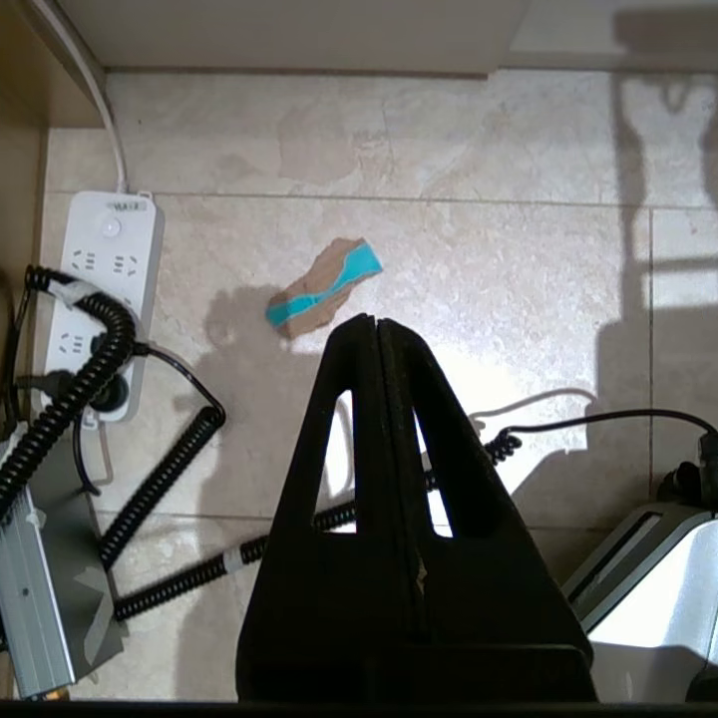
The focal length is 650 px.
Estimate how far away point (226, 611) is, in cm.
66.0
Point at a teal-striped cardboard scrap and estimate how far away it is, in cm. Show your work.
Position in the image: (324, 288)
Edge pixels: (277, 331), (370, 245)
Span in pixels = √((370 - 277)² + (331 - 245)²) = 127 px
Actual span ≈ 13.1 cm
Distance = focal length × actual span / span in pixels = 650 × 13.1 / 127 = 67.0 cm
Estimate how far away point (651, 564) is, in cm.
40.9
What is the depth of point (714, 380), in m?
0.66
